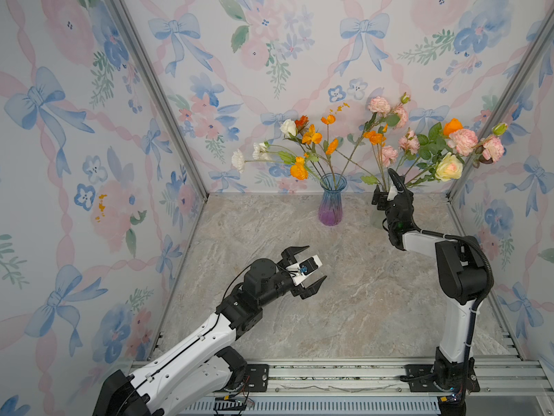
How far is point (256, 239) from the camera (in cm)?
107.5
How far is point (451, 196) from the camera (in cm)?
124.9
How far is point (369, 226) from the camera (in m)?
1.122
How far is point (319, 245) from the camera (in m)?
1.056
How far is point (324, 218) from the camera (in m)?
1.084
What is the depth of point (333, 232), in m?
1.103
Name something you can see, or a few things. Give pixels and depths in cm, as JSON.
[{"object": "pink carnation flower spray", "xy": [399, 118], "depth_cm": 90.7}, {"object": "orange-red gerbera flower stem", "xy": [301, 125], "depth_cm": 88.6}, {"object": "white lisianthus flower stem", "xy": [262, 151], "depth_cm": 81.1}, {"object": "white rose flower stem", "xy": [288, 127], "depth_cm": 83.8}, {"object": "blue purple glass vase", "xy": [330, 214], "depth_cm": 108.3}]
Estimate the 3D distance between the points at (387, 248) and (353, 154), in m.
0.402
